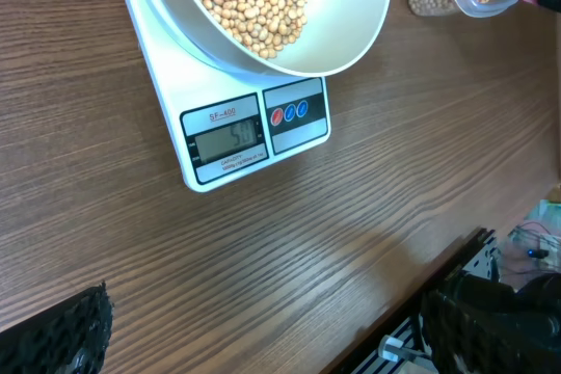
Is the separation between the white bowl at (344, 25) and the tool tip below 10 in? Return a boolean. true
Is the gripper lined up with the display to within 0.67 in? Return a boolean. false
Operator question: is the white scale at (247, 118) to the gripper's left in this view? Return a boolean. true
